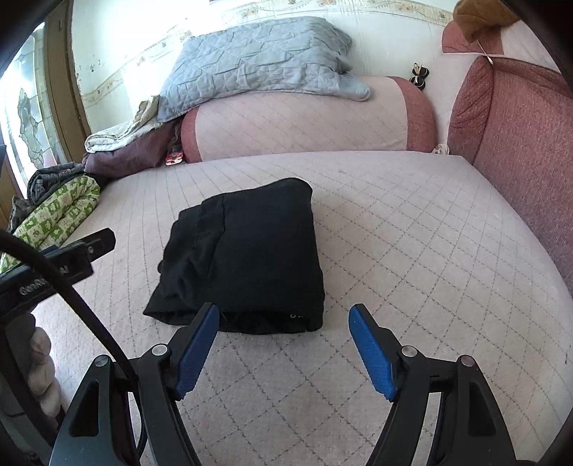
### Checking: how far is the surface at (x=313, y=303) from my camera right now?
171 millimeters

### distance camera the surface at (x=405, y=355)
67 millimeters

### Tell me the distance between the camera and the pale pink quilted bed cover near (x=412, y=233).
255 millimeters

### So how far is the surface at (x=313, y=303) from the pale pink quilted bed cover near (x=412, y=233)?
180 millimeters

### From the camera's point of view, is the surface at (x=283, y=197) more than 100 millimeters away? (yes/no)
yes

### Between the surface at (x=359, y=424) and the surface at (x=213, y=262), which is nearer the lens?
the surface at (x=359, y=424)

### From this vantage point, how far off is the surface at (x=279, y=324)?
184 millimeters

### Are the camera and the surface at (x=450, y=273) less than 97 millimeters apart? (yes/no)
no

